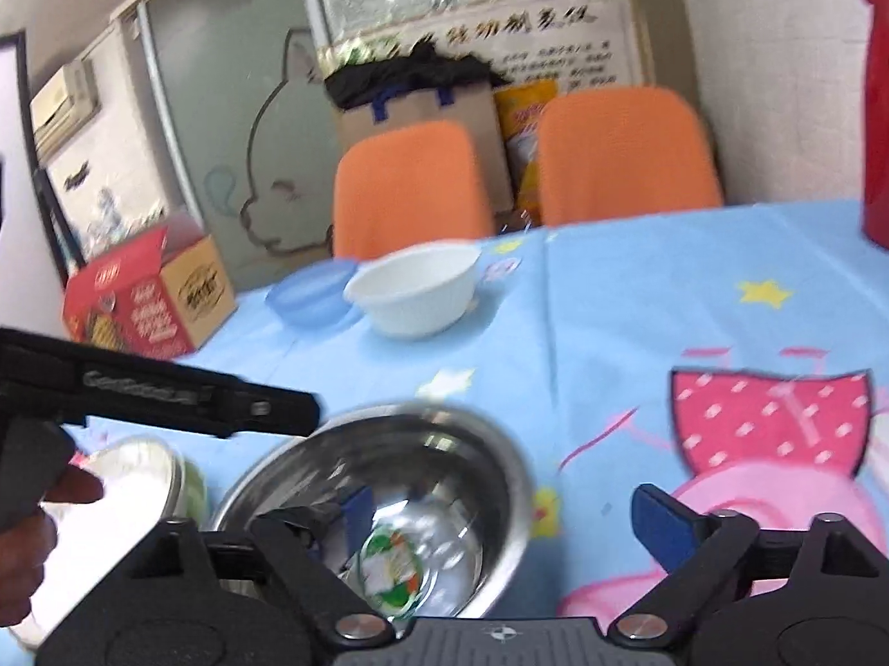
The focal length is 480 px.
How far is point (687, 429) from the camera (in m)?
0.23
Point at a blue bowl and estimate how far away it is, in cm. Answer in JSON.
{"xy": [307, 306], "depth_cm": 41.0}
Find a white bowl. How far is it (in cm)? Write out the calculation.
Position in the image: (400, 300)
Edges: (362, 310), (476, 272)
Size in pixels = sqrt((476 - 362)^2 + (310 - 272)^2) = 120 px
Real size ≈ 9.2 cm
Depth = focal length * real size / size in pixels = 480 * 9.2 / 120 = 36.8 cm
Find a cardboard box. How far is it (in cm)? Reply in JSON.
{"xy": [157, 294], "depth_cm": 43.8}
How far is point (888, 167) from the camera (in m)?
0.32
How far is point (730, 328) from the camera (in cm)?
30.3
